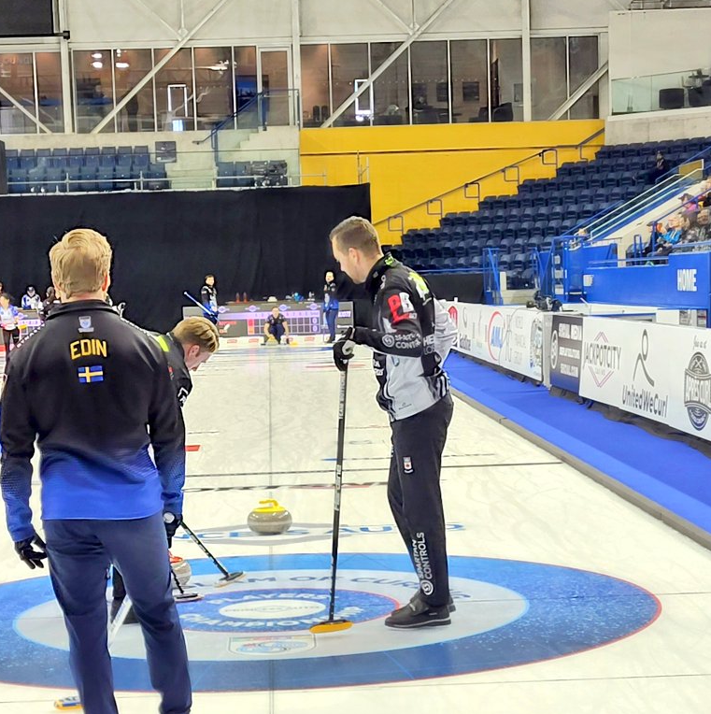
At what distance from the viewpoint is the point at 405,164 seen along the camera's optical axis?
1361 inches

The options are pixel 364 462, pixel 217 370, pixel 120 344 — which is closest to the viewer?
pixel 120 344

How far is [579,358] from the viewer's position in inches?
569

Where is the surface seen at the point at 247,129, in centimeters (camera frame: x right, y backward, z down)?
(-289, -3167, -607)

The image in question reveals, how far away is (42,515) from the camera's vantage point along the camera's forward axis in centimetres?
352

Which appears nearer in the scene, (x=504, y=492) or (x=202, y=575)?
(x=202, y=575)

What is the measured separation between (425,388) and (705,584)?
2.02 meters

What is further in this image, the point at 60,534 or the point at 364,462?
the point at 364,462

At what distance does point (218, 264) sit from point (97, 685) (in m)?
27.6

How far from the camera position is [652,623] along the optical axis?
17.7 feet

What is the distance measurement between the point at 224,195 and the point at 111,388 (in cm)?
2734

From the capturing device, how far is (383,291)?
16.8 feet

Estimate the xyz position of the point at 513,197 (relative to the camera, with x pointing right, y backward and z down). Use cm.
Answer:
(438, -3311, -442)

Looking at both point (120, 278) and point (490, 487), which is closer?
point (490, 487)

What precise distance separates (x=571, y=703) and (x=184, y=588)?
246cm

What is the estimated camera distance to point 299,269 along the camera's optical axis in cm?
3109

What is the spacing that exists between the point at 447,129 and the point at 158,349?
3197 centimetres

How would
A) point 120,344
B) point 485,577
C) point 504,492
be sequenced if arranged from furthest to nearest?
1. point 504,492
2. point 485,577
3. point 120,344

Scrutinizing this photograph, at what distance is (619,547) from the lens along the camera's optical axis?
7.08 meters

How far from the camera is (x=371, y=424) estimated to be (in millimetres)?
13450

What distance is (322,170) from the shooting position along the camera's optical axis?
3360 cm

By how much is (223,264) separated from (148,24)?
8.32m

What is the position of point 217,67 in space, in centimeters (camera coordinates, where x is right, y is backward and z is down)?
(-404, -3471, -845)
